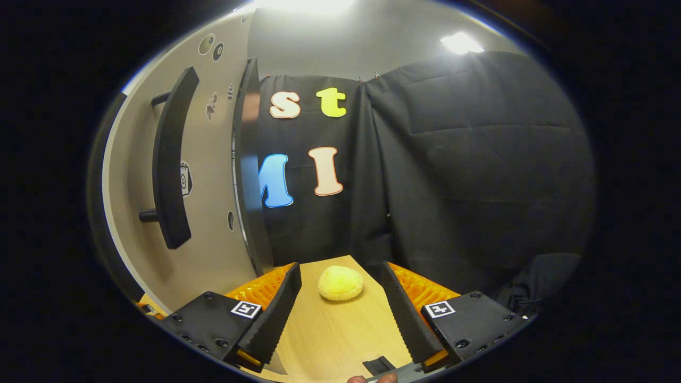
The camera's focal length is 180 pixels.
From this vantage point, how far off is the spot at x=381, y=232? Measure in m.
1.003
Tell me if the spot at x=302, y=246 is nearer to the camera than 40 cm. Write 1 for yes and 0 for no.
0
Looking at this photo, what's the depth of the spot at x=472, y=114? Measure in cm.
51.6
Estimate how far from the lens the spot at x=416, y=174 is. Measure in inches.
32.4
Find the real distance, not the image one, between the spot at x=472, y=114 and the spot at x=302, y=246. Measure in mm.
1180
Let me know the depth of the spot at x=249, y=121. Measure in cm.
39.7
